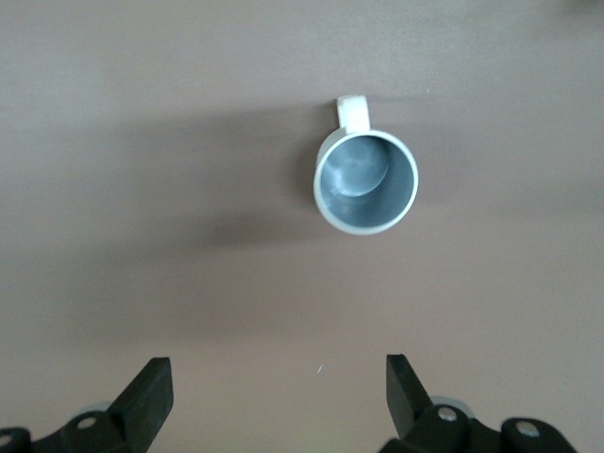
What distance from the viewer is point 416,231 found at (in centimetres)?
40.7

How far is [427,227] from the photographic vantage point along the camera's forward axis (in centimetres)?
40.5

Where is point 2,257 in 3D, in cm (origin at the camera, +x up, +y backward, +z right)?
(-3.5, -43.2, -36.1)

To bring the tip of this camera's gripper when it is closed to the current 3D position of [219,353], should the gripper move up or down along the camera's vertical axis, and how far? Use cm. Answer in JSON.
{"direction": "down", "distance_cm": 10.3}

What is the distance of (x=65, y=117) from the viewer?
37.4 centimetres

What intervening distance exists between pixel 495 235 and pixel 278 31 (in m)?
0.312

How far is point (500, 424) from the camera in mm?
501

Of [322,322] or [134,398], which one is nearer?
[134,398]

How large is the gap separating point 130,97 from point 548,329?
1.793ft

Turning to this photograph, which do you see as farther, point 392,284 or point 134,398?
point 392,284

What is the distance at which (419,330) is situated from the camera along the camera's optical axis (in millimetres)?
452

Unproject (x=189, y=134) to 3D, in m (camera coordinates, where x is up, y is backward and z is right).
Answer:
(0.097, -0.376, -0.119)

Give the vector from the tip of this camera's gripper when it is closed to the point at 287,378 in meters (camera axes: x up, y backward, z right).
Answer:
(-0.141, -0.320, -0.012)

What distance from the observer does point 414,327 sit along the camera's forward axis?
0.450 meters

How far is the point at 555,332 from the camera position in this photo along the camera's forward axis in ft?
1.465

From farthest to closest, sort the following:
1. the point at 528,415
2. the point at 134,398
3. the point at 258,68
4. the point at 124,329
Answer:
the point at 528,415
the point at 124,329
the point at 258,68
the point at 134,398

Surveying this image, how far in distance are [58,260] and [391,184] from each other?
0.394m

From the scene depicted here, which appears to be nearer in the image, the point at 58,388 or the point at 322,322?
the point at 322,322

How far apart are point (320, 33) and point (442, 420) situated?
33.7 cm

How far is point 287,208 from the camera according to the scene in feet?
1.316

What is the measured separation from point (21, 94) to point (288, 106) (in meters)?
0.272

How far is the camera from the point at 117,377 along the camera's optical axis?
1.612 feet

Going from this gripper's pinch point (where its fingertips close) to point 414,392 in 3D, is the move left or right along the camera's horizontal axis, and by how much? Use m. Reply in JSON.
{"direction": "right", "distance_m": 0.047}

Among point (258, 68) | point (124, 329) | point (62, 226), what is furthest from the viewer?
point (124, 329)

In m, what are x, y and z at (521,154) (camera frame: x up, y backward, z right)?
(0.076, -0.374, 0.224)

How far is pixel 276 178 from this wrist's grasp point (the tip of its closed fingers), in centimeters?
25.4

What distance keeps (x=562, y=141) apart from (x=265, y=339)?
39.8 cm
